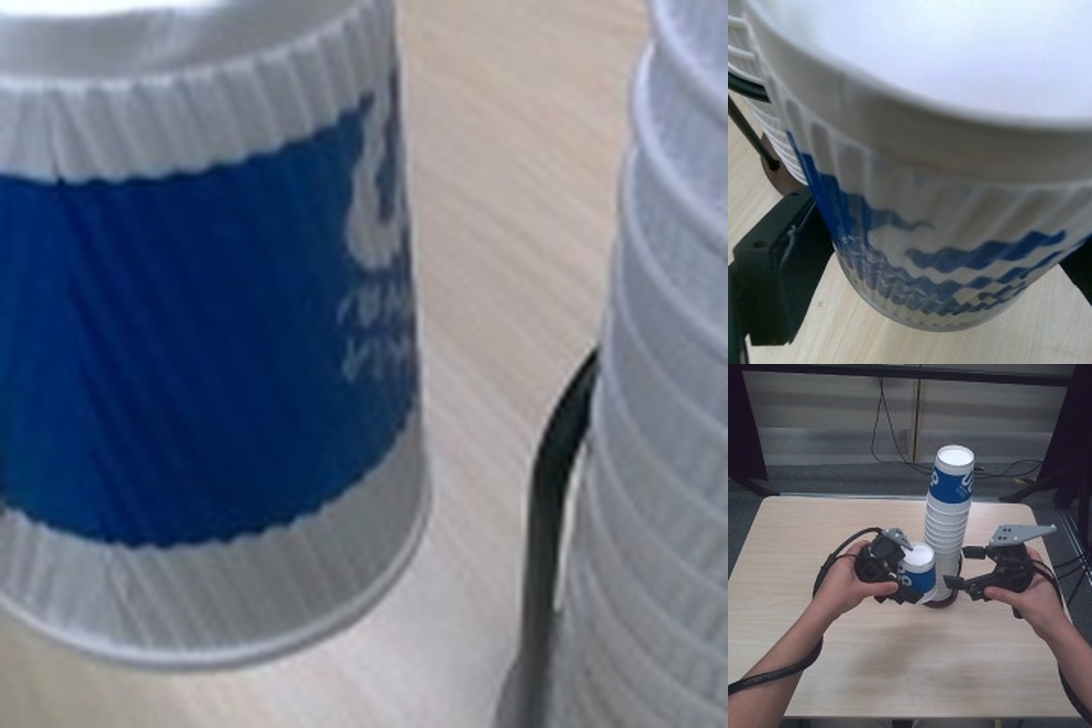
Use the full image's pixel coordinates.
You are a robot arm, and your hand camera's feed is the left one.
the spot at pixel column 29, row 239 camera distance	116 mm.
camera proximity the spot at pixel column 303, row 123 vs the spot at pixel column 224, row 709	The spot at pixel column 303, row 123.
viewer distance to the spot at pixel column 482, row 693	298 mm.
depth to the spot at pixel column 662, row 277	150 mm.
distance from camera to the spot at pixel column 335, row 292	128 mm.
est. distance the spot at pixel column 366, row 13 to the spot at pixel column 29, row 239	42 mm.
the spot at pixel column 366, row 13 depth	116 mm.
